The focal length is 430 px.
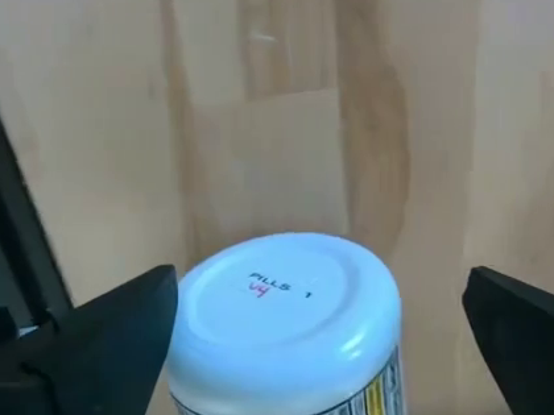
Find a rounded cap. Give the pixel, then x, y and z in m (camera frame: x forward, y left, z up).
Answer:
(288, 337), at (0.097, -0.003, -0.030)

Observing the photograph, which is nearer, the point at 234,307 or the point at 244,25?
the point at 234,307

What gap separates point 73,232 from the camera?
151 millimetres

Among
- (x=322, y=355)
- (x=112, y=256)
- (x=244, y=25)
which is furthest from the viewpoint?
(x=112, y=256)

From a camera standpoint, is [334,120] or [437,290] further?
[437,290]

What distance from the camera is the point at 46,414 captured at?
0.191 feet

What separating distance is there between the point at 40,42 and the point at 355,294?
0.113 meters

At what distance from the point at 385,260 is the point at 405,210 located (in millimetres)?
23

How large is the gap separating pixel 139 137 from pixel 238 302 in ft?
0.214

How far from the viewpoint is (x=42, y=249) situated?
0.495ft

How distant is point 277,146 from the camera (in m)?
0.146

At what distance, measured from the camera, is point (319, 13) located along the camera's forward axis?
0.130 m

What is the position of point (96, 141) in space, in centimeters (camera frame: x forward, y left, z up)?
(13.9, 5.7, 2.1)

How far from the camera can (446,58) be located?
13.9 cm

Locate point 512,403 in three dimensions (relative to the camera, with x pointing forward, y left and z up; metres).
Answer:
(0.088, -0.050, -0.042)

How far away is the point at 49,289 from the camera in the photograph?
0.157 meters

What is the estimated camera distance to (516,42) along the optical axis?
0.455ft

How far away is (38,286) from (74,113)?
0.065 meters
